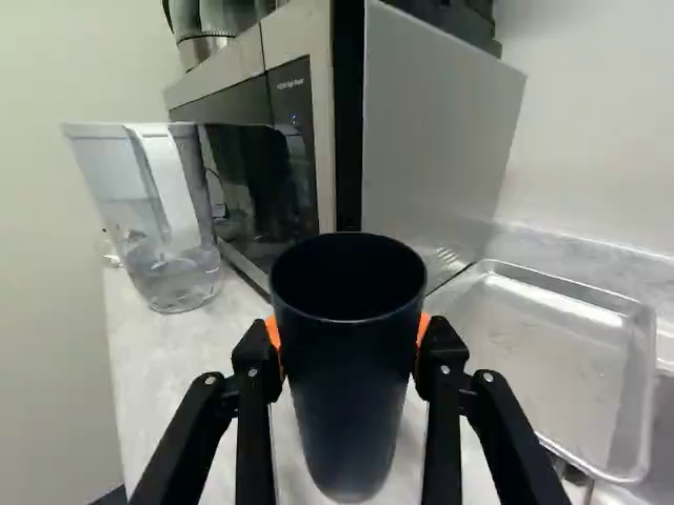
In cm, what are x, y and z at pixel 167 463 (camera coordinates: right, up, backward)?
(-6.1, -7.0, -8.4)

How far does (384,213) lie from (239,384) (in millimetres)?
178

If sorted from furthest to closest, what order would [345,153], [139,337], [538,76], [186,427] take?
1. [538,76]
2. [139,337]
3. [345,153]
4. [186,427]

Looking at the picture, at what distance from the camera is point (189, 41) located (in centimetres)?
39.1

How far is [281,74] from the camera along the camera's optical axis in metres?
0.19

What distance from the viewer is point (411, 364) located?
0.408 ft

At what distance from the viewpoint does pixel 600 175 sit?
36.9 cm

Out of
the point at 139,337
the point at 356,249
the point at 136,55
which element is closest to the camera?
the point at 356,249

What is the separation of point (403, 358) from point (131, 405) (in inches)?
11.60

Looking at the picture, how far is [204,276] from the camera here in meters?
0.38

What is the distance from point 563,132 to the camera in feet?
1.26

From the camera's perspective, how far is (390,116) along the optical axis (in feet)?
0.65

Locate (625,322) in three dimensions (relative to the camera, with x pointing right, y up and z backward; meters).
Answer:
(0.380, -0.082, -0.328)

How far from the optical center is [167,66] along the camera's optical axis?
537mm

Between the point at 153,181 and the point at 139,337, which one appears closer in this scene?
the point at 153,181

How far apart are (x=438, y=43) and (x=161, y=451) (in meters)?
0.32

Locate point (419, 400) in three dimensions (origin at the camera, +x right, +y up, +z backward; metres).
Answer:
(0.073, -0.136, -0.245)

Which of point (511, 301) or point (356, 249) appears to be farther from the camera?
point (511, 301)

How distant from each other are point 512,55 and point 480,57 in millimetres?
238

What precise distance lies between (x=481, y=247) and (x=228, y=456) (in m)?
0.47

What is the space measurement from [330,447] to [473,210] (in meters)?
0.36

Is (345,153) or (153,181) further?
(153,181)

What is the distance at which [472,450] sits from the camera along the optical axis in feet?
0.67
